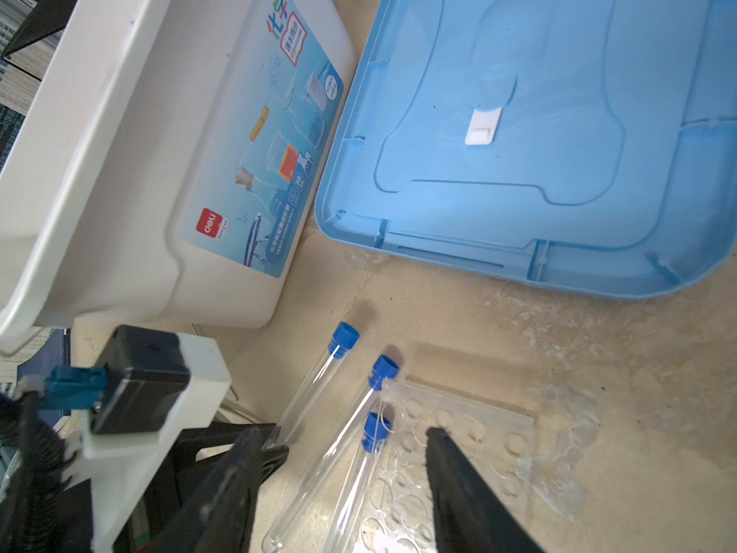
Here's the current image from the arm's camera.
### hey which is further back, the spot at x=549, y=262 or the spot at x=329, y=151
the spot at x=329, y=151

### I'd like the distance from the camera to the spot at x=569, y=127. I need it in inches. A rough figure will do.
8 in

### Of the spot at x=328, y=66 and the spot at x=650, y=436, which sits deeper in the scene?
the spot at x=328, y=66

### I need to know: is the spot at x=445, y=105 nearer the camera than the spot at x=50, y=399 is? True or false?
false

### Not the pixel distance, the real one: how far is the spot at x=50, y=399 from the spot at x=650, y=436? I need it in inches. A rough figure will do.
10 in

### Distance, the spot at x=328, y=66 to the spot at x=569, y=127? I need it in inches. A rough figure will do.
8 in

